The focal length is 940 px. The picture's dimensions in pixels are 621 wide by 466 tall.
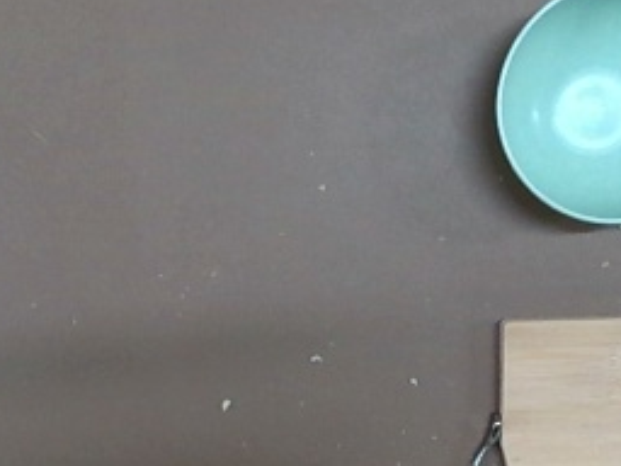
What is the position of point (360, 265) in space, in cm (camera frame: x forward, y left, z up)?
(59.8, -3.1, -2.2)

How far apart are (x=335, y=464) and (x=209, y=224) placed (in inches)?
6.91

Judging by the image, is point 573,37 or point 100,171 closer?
point 573,37

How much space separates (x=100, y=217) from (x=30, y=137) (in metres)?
0.07

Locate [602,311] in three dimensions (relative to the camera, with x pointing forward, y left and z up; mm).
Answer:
(591, -183, -50)

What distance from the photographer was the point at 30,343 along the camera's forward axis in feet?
2.00

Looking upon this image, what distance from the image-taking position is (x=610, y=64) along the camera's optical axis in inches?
22.52

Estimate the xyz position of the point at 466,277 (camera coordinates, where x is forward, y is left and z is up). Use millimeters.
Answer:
(595, -98, -29)

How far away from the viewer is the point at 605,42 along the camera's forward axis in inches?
22.30

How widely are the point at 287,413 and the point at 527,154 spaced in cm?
21.9

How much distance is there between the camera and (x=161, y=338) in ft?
1.98

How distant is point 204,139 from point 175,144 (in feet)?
0.06

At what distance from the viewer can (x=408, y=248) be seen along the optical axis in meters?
0.60

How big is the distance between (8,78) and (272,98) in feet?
0.55

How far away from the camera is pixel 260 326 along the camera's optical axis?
60.1cm

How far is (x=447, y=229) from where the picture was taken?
0.59 metres

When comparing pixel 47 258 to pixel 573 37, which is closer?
pixel 573 37

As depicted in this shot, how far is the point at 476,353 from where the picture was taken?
23.43 inches

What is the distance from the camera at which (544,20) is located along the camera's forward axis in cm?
54.6

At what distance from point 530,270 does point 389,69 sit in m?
0.15

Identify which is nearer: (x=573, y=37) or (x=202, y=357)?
(x=573, y=37)
